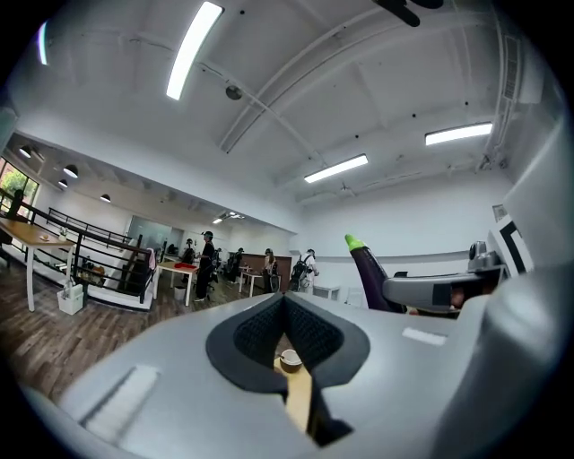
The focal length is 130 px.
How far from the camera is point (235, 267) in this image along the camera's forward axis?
550.5cm

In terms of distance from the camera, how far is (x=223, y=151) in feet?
8.909

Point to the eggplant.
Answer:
(368, 274)

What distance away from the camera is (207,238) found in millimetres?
3154

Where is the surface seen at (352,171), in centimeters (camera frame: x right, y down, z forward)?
(164.1, -135.2, 294.0)

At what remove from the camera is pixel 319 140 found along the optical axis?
93.11 inches

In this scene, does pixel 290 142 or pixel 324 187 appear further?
pixel 324 187

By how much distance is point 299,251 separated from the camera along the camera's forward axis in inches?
163.09

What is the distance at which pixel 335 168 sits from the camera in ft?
7.232

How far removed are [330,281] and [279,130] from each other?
371.8cm

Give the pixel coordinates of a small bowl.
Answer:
(290, 360)

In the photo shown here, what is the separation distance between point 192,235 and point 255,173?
398.7cm

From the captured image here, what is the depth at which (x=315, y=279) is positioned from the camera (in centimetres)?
367.5

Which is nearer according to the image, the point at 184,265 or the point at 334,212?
the point at 184,265

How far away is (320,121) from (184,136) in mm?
2669

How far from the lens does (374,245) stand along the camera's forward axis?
2805mm

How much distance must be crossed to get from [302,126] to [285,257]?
3.990 meters

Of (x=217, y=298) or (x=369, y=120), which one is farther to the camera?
(x=217, y=298)

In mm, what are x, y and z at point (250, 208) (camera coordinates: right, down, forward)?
(-796, -453, 3146)
